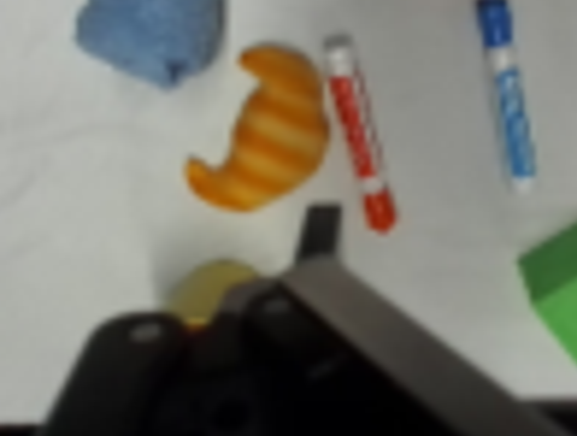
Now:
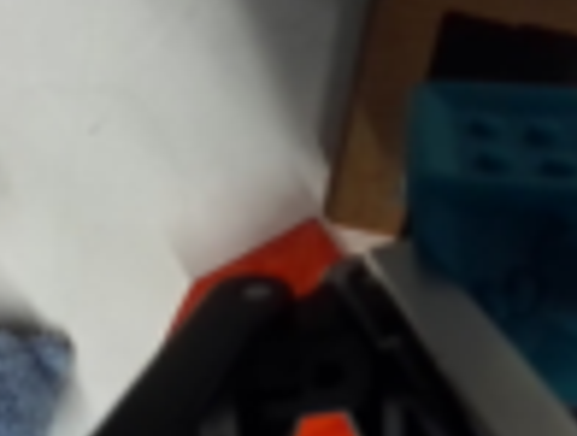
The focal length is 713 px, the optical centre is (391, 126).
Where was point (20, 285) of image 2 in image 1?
out of view
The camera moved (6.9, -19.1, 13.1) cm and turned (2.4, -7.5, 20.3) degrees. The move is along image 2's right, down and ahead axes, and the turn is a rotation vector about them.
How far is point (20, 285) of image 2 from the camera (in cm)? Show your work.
Match in image 1: out of view, so can't triangulate
Estimated depth ≈ 26.3 cm
